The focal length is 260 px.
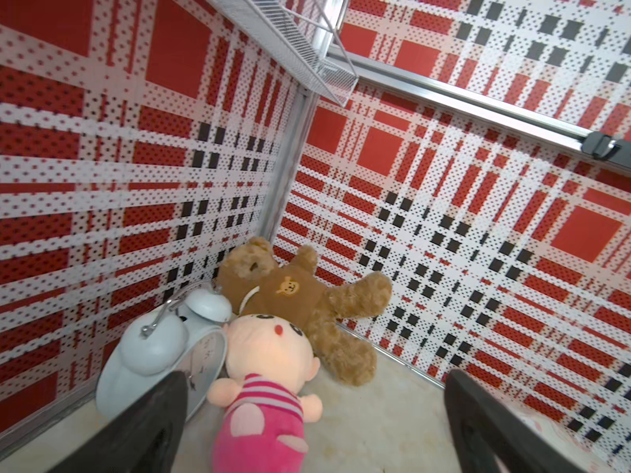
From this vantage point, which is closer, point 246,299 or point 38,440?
point 38,440

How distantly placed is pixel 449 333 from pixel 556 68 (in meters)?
0.47

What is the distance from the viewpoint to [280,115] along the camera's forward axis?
1.628 feet

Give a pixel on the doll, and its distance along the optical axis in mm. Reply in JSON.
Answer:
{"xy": [259, 409], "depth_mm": 254}

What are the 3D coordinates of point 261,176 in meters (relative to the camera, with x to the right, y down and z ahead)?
(-0.106, -0.112, 0.525)

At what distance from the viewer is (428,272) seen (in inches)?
21.41

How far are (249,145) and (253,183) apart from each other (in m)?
0.08

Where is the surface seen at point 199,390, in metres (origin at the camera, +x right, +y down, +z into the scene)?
(-0.128, 0.160, 0.296)

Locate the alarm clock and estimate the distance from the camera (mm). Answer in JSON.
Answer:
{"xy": [161, 352], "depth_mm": 215}

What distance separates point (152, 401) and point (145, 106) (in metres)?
0.28

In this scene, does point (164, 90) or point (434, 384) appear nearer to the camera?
point (164, 90)

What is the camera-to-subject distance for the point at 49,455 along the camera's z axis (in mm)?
230

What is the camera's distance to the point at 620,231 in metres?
0.43

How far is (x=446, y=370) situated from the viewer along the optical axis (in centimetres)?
57.1

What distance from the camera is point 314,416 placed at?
297 mm

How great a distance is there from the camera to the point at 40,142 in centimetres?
20.0

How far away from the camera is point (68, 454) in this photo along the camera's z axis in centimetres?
23.5

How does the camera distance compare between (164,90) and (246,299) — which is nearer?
(164,90)

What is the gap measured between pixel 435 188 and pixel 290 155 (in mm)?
291

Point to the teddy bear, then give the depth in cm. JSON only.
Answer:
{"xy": [299, 294], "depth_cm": 44.5}
